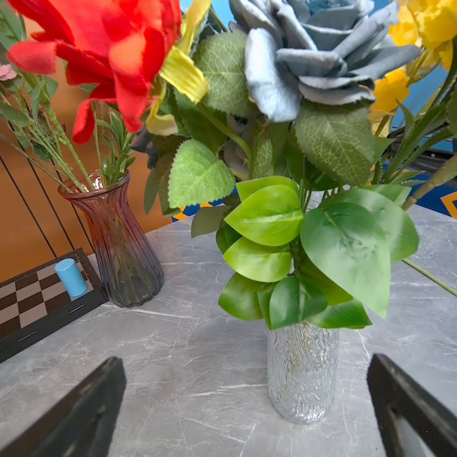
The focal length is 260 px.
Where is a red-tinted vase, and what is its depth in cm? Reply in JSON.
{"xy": [132, 275], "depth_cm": 44.1}
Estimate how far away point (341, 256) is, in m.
0.144
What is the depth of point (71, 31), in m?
0.090
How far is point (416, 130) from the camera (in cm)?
15.1
